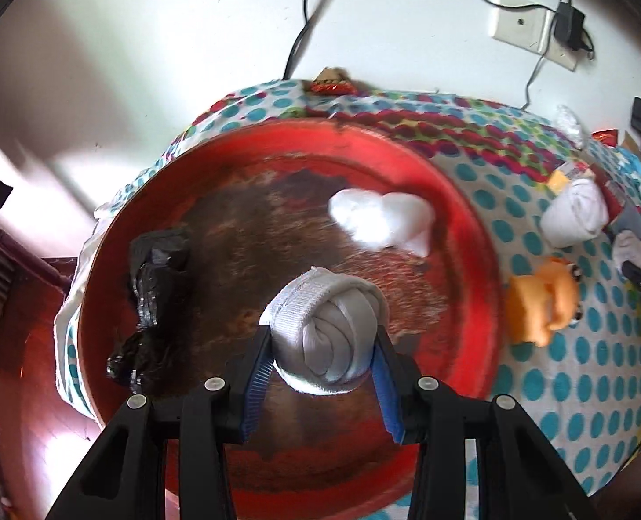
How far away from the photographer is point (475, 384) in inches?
4.61

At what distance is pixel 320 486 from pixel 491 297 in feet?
0.510

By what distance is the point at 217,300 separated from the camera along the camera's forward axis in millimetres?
194

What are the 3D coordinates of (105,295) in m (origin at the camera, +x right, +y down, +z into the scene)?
(-0.191, 0.030, 0.183)

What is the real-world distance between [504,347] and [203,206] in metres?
0.287

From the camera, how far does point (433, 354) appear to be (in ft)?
0.524

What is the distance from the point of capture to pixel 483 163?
24.4 cm

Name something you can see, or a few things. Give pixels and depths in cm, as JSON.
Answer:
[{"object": "red tray", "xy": [468, 212], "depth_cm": 16.7}, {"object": "black bag", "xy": [155, 291], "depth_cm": 16.3}, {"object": "white wad", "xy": [382, 221], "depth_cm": 17.2}, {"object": "grey sock roll", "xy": [327, 330], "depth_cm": 9.9}]

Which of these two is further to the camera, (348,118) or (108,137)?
(108,137)

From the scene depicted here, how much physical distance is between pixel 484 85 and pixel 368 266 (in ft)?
1.176

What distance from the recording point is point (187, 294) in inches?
7.66

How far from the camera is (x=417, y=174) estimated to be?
20.5cm

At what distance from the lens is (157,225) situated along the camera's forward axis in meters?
0.237

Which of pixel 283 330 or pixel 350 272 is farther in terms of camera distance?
pixel 350 272

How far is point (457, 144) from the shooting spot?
258 millimetres

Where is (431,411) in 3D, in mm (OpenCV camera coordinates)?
(31, 42, 61)

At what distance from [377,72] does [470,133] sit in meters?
0.156
